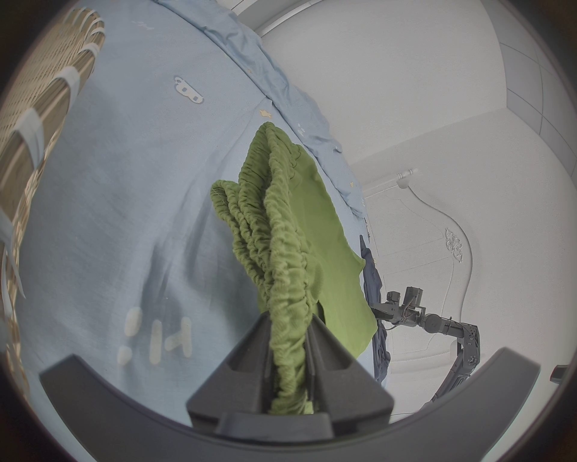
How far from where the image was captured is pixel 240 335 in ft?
0.363

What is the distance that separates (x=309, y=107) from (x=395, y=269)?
3.330ft

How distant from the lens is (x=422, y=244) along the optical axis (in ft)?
2.653

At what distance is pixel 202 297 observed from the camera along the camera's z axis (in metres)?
0.098

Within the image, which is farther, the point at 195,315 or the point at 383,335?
the point at 383,335

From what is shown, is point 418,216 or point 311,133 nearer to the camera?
point 311,133

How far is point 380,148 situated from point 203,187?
6.252 ft

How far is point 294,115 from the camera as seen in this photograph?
15.98 inches

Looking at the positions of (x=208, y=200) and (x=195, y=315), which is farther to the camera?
(x=208, y=200)

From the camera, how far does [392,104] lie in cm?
102.1

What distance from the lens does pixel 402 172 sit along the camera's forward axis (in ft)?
3.651

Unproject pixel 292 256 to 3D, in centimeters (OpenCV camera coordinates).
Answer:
(0.2, 1.2, 7.6)

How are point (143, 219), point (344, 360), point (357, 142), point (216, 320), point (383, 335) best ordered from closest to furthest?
point (344, 360)
point (143, 219)
point (216, 320)
point (383, 335)
point (357, 142)

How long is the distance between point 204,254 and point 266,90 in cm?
45.2

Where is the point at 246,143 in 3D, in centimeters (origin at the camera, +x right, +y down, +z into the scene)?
(-5.9, -12.5, 20.1)

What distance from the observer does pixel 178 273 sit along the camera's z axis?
89mm

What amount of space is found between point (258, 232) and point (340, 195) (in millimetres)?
667

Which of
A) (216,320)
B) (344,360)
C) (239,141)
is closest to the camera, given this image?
(344,360)

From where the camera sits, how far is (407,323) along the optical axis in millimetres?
346

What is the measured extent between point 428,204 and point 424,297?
2.118ft

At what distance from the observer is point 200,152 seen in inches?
5.17

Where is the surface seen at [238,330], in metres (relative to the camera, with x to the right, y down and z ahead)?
(-0.040, 0.081, 0.111)

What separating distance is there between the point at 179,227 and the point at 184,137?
0.300ft
